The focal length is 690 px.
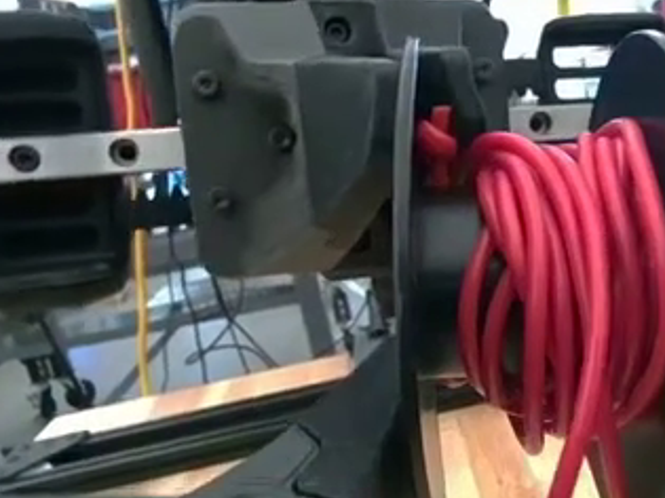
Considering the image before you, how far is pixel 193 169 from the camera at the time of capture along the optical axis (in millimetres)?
154

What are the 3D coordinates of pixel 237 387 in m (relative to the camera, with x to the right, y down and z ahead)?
(-0.091, 0.139, 0.714)

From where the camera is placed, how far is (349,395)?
81 mm

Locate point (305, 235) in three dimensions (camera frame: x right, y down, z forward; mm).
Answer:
(-5, -3, 136)

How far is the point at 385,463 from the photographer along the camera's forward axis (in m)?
0.07

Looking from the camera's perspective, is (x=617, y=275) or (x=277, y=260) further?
(x=277, y=260)

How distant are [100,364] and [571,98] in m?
3.17

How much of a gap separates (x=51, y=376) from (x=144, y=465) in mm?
2587

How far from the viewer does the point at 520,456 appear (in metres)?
0.46

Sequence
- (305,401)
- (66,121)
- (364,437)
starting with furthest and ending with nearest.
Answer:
(305,401) > (66,121) > (364,437)

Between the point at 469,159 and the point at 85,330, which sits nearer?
the point at 469,159

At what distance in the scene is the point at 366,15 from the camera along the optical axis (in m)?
0.15

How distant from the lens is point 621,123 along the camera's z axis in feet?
0.27

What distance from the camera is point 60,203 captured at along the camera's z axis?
0.17 m

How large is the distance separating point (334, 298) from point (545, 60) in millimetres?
2150

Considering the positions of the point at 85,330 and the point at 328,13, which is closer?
the point at 328,13

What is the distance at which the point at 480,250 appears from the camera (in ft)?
0.28

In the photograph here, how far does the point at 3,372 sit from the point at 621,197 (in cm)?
335.2

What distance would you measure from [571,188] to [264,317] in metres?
2.23

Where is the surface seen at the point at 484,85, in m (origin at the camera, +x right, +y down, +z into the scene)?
(0.037, -0.039, 0.161)

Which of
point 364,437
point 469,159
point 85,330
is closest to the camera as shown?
point 364,437

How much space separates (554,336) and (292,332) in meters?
2.22

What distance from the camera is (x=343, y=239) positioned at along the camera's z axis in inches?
5.40
